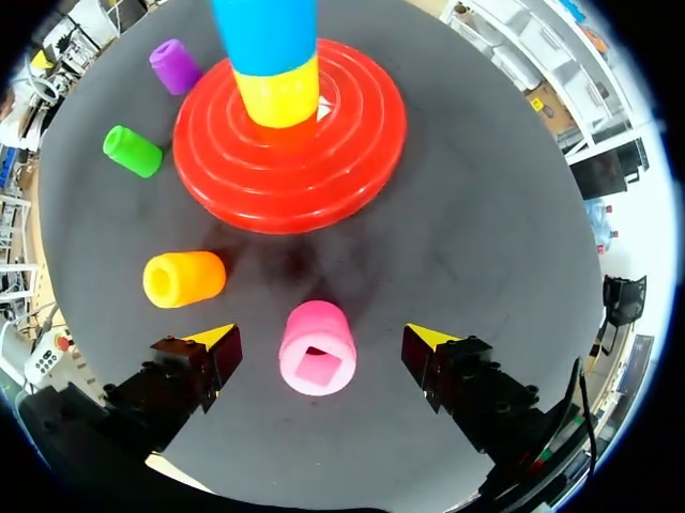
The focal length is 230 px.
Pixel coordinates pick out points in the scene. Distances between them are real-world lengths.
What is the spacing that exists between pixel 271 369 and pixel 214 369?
2.82 inches

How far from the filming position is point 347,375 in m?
0.09

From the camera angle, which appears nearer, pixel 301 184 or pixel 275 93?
pixel 275 93

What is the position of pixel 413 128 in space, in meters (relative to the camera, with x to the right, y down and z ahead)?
(0.064, -0.093, 0.148)

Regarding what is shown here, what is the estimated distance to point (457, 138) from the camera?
150mm

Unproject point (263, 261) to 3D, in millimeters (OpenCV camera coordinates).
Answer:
(-42, 7, 139)

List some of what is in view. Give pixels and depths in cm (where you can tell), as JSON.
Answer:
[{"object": "blue cylinder", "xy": [265, 27]}, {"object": "yellow cylinder", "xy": [278, 96], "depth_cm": 9.3}, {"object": "orange cylinder", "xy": [184, 278], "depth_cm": 9.3}, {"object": "pink cylinder", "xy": [318, 347], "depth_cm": 8.6}]

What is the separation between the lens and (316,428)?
5.24 inches

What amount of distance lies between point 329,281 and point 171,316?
0.12 metres

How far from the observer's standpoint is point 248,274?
13.8 cm

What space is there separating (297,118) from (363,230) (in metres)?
0.08

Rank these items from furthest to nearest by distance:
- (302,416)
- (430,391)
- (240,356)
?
(302,416), (240,356), (430,391)

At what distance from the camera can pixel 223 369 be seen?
81 millimetres

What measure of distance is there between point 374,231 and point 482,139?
5.46 inches

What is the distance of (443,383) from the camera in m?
0.06

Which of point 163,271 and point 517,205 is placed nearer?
point 163,271

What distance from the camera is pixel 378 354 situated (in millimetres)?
138

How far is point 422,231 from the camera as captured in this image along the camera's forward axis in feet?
0.47
